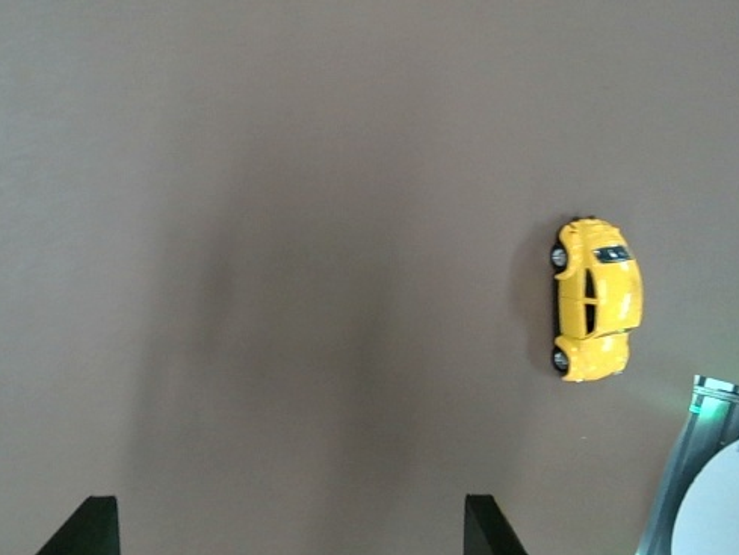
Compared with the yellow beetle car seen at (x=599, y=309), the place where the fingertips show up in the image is lower.
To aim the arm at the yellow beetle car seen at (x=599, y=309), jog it 0.172 m to the right and 0.031 m up.
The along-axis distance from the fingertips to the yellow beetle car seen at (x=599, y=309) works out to 0.191 m.
